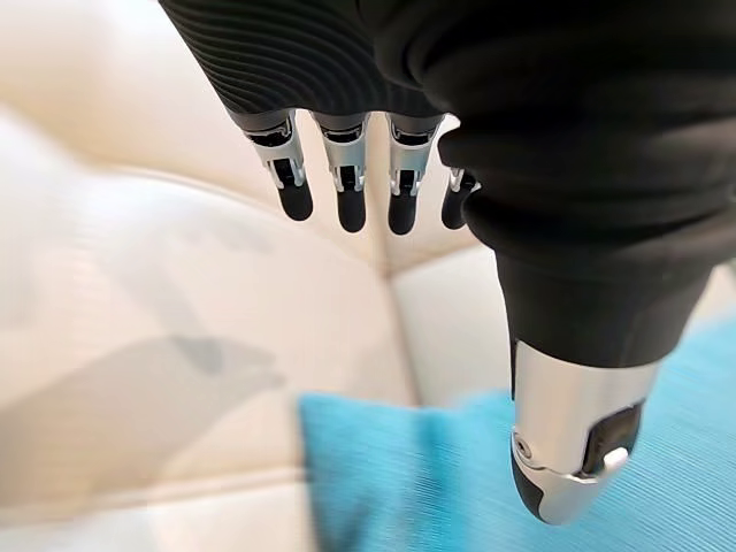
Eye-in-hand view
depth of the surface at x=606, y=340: 0.057m.
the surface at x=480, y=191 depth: 0.065m.
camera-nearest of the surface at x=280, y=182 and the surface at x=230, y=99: The surface at x=230, y=99.
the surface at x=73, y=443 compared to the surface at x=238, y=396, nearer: The surface at x=73, y=443.
